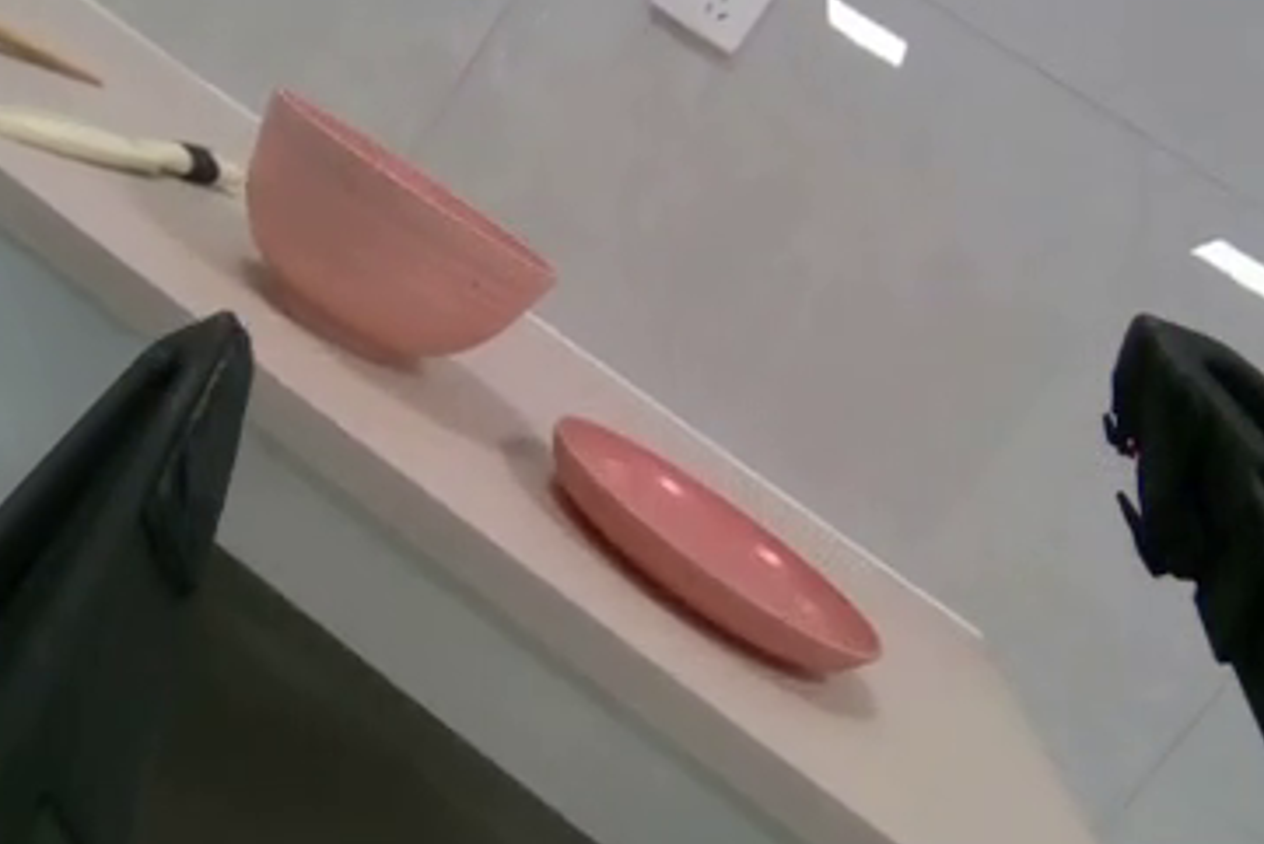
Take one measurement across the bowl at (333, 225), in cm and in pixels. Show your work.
Physical span: about 12.3 cm
Endpoints: (248, 165), (492, 337)
Span in the image = sqrt((492 - 248)^2 + (337 - 165)^2) = 299 px
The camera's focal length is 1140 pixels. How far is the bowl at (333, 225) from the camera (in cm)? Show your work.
Depth = focal length * physical span / span in the image = 1140 * 12.3 / 299 = 46.9 cm
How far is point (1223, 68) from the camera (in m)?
0.83
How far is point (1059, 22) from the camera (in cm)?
85.6
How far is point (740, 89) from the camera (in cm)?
92.4
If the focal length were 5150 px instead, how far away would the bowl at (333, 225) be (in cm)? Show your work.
Depth = focal length * physical span / span in the image = 5150 * 12.3 / 299 = 211.9 cm
